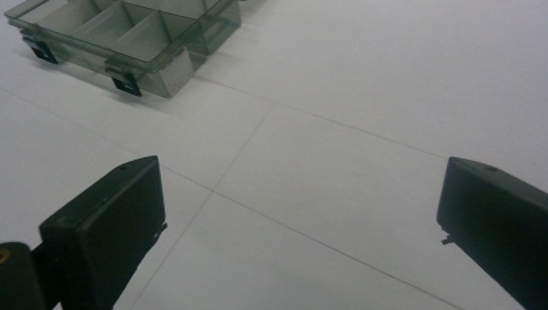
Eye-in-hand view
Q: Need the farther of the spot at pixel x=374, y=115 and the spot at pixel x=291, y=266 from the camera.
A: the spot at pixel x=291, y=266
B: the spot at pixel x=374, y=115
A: B
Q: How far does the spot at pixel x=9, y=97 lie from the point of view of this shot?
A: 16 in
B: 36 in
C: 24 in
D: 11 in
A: D
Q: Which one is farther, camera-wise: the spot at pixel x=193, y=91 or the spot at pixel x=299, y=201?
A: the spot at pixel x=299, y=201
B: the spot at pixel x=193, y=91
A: B
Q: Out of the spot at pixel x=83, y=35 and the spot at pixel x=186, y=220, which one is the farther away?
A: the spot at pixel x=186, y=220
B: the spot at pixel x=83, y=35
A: B
